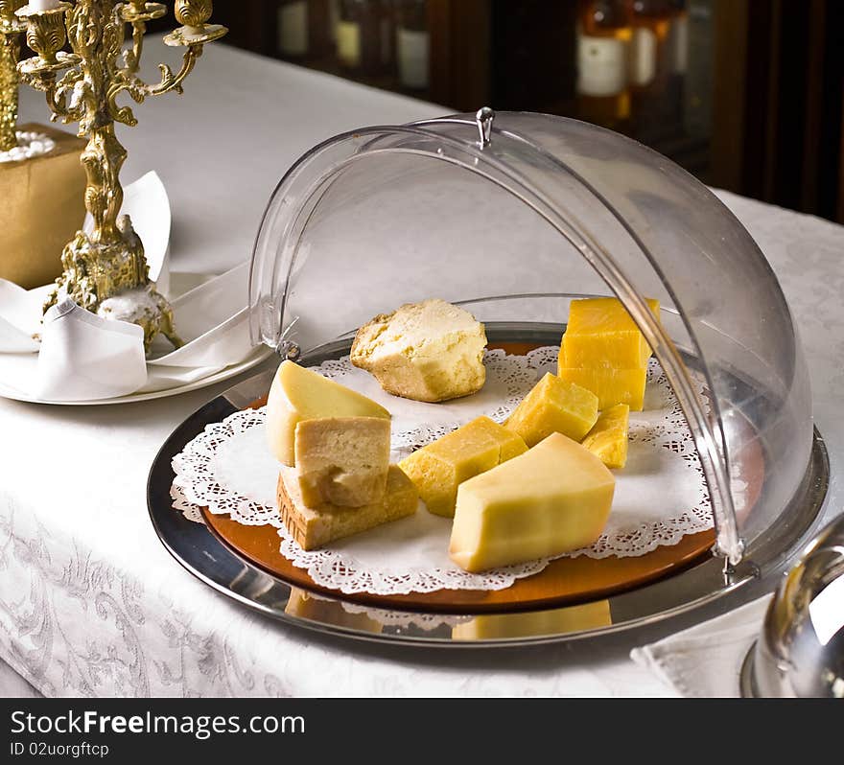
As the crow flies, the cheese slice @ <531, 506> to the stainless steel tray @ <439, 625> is 10 cm.
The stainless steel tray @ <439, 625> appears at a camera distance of 121 cm.
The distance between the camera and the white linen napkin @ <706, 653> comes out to 117 cm.
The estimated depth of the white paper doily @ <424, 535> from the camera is 130 cm.
